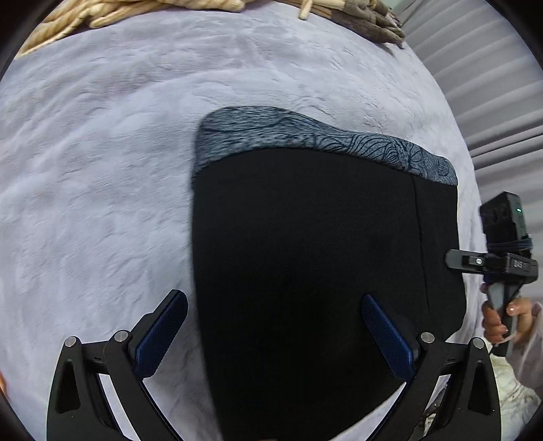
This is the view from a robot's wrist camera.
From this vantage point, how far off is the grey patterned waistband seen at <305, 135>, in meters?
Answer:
0.144 meters
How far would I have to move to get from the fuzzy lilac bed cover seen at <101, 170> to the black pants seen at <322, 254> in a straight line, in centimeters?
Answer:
16.4 centimeters
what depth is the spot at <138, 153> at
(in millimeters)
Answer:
117 millimeters
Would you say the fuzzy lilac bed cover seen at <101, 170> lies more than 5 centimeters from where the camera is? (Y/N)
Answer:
Y
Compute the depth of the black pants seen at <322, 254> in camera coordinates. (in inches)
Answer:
5.0 inches
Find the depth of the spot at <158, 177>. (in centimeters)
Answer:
12.3 centimeters
